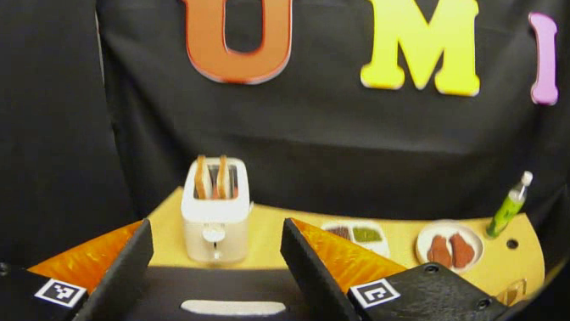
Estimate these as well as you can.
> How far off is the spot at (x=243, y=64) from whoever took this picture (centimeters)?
about 61.5 cm
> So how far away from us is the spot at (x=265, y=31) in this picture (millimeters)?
about 574 mm
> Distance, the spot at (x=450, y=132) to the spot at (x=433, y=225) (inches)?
about 10.9 in
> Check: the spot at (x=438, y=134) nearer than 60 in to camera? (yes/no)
yes
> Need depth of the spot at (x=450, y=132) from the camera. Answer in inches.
about 25.3 in
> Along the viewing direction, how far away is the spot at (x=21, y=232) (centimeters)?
about 50.1 cm
